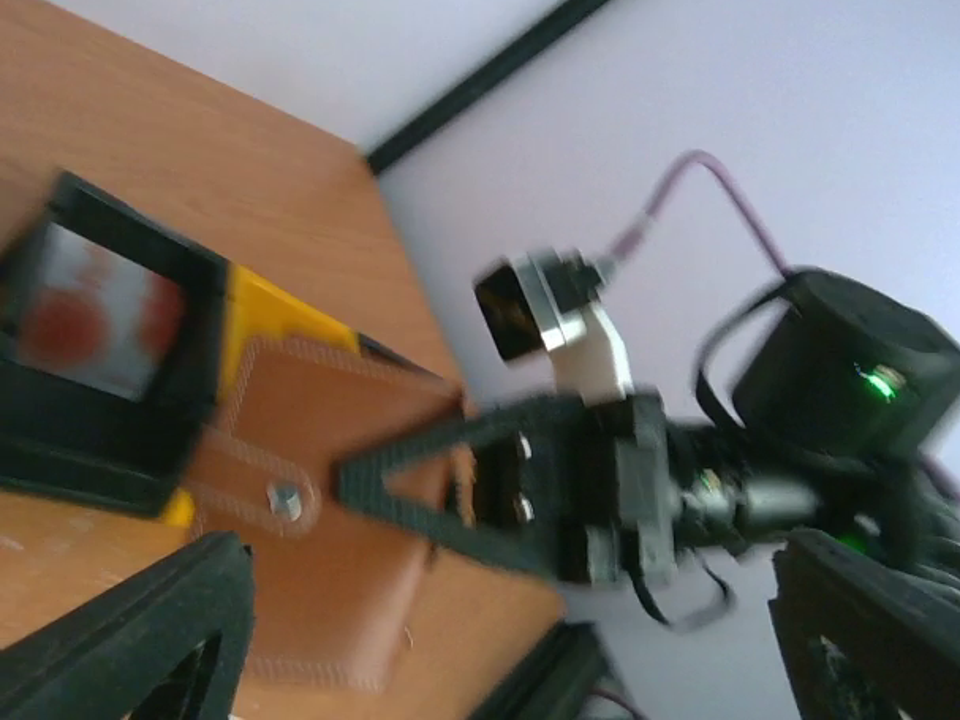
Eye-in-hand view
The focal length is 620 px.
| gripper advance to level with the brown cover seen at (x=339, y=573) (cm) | 7.9 |
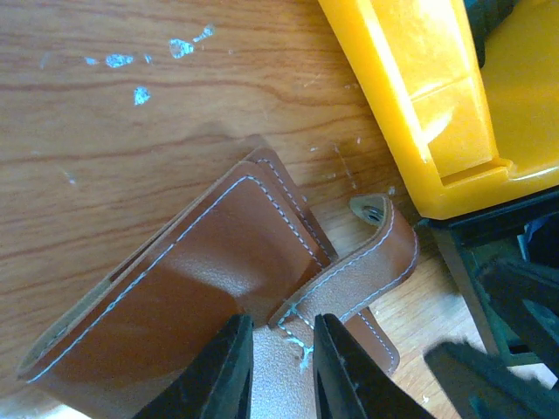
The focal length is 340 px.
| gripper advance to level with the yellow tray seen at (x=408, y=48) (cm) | 2.2 |
